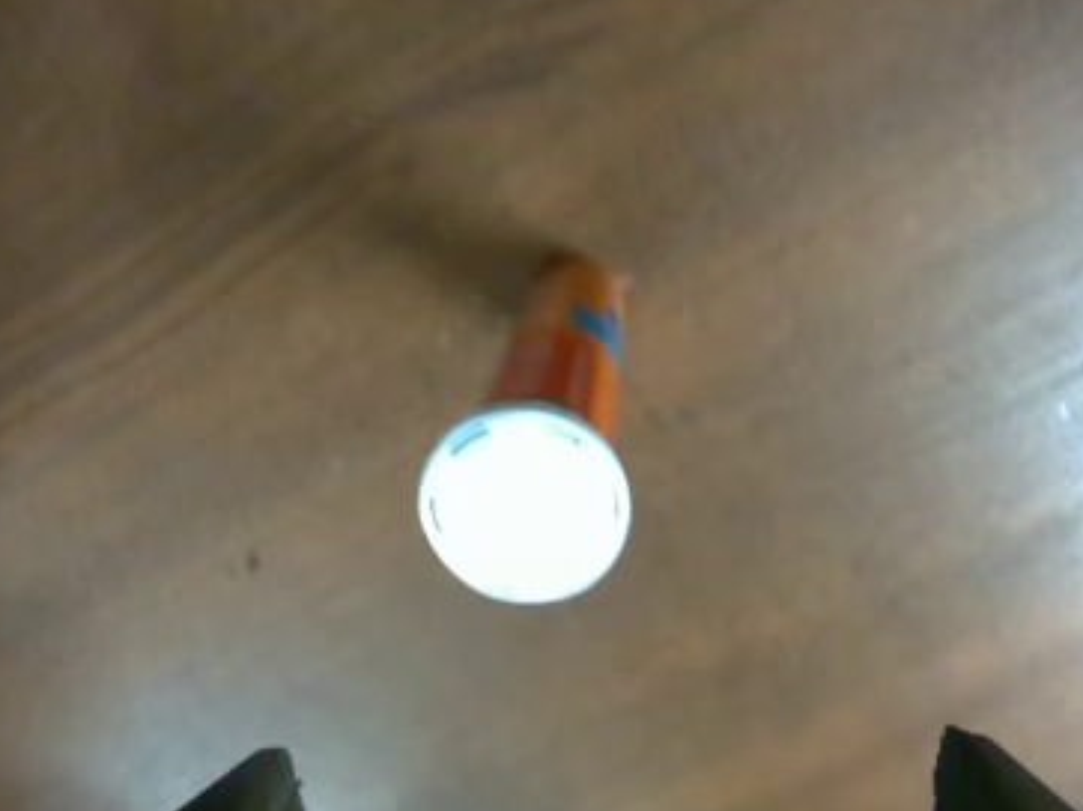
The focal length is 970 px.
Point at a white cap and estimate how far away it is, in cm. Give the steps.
Pixel: (523, 478)
Opposite edges: (422, 503), (628, 503)
Size in the image = 628 - 422 = 206 px
True size ≈ 3.4 cm
Depth = focal length × true size / size in the image = 970 × 3.4 / 206 = 16.0 cm
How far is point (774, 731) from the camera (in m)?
0.339
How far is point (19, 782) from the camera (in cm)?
37.0
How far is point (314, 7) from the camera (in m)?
0.257
